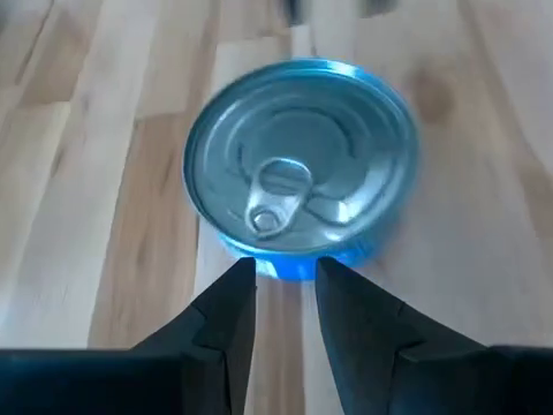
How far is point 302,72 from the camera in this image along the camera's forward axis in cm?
15.9

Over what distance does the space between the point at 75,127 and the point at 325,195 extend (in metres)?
0.15

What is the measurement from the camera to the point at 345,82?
0.16m

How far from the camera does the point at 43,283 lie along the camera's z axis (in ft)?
0.53

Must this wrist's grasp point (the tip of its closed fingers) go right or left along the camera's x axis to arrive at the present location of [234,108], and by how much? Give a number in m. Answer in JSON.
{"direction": "left", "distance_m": 0.022}

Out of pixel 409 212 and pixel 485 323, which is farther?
pixel 409 212

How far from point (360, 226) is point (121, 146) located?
12.9 centimetres

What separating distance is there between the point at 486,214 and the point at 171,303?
0.427 feet

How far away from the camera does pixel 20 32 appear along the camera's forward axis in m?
0.26

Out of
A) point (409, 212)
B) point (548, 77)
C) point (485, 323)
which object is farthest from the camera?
point (548, 77)

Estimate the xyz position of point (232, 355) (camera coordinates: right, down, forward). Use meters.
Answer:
(-0.008, 0.025, 0.062)

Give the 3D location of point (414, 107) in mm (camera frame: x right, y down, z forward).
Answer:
(64, -47, 178)

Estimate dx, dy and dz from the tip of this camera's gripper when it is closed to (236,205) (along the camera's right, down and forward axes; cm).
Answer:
(-2.1, -2.1, 4.5)

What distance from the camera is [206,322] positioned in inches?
2.60

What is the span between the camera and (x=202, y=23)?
0.23 m

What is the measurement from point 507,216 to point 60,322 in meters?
0.19

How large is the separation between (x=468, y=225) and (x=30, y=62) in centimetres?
27.4

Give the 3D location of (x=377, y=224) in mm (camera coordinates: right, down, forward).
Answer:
(39, 6, 147)

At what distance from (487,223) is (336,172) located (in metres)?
0.06

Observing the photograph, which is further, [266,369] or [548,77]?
[548,77]

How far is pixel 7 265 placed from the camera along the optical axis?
168mm

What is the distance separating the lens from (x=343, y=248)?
0.474 ft

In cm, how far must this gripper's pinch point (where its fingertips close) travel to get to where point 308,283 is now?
3.9

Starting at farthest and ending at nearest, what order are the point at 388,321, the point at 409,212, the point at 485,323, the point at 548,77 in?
the point at 548,77, the point at 409,212, the point at 485,323, the point at 388,321

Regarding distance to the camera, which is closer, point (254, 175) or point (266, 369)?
point (266, 369)

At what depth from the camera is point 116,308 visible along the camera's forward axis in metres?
0.15

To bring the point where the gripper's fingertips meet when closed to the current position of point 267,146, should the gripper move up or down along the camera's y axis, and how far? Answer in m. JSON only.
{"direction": "up", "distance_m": 0.046}
